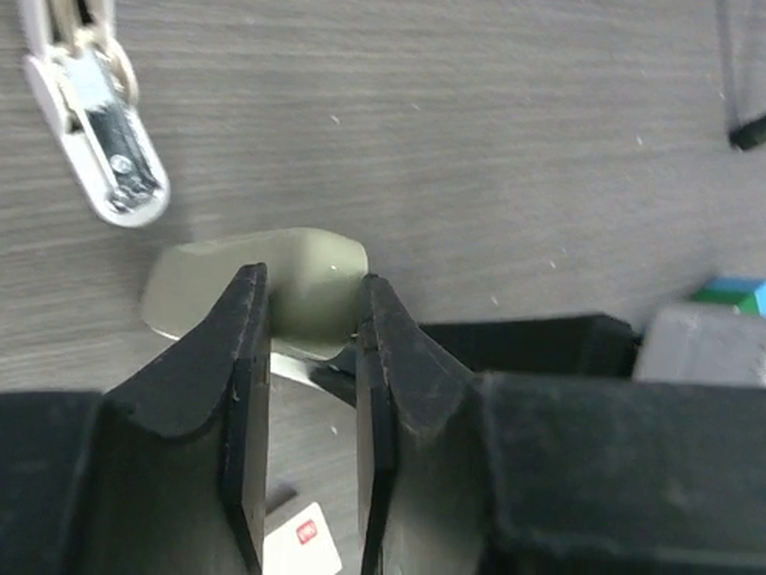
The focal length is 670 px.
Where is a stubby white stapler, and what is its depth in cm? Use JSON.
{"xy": [79, 73], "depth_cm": 21.3}
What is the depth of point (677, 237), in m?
0.407
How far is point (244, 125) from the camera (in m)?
0.267
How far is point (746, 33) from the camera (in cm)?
45.7
